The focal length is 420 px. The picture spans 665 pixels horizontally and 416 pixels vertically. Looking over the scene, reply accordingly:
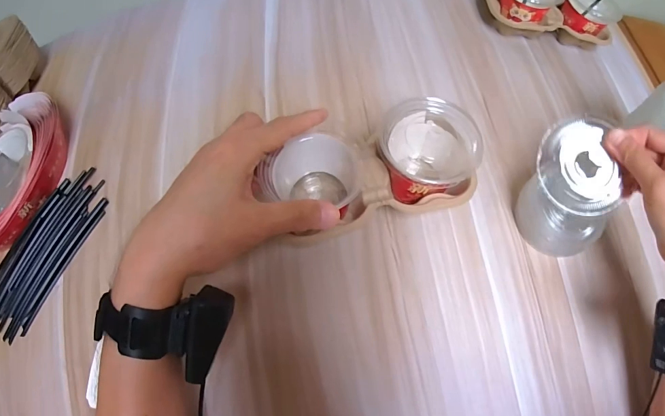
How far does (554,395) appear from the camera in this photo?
354 millimetres

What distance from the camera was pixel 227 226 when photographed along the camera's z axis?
0.947 ft

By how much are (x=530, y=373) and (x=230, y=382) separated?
0.305m

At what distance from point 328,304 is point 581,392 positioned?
286 mm

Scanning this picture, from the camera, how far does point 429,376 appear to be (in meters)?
0.375

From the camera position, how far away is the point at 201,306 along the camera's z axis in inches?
10.90

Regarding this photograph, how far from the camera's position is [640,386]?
348mm

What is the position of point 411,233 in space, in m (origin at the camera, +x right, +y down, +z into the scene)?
(0.083, 0.027, 0.438)

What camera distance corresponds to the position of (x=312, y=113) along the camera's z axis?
36.1cm

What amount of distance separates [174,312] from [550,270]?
1.250 ft

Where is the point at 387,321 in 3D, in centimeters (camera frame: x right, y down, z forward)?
(5.4, 11.2, 40.0)

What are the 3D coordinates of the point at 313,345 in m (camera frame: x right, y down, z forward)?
(-0.021, 0.130, 0.390)

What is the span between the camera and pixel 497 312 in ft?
1.309

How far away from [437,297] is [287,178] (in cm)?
19.1

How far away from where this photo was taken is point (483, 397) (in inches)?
14.29

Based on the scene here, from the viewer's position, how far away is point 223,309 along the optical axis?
29.2cm
